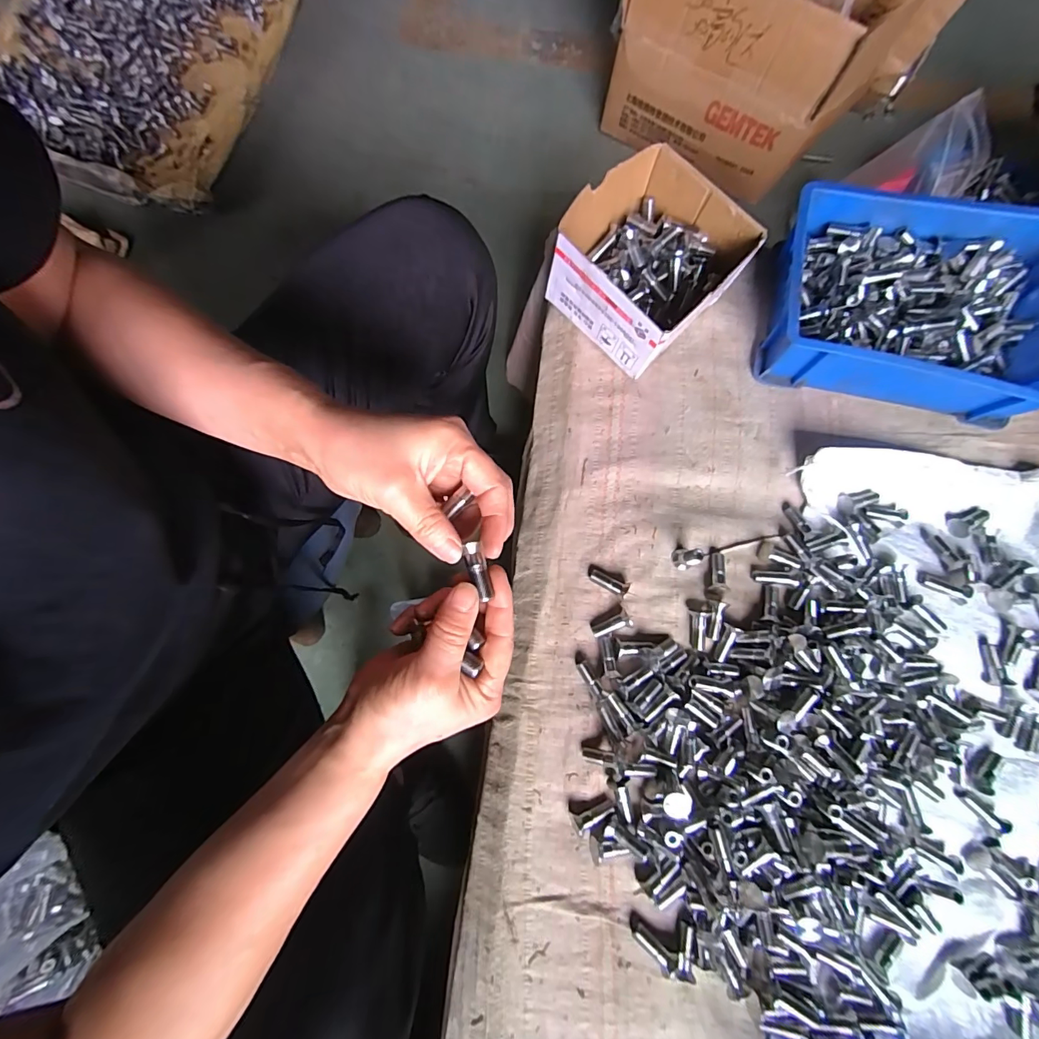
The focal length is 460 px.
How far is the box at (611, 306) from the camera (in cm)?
43.3
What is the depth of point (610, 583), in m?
0.404
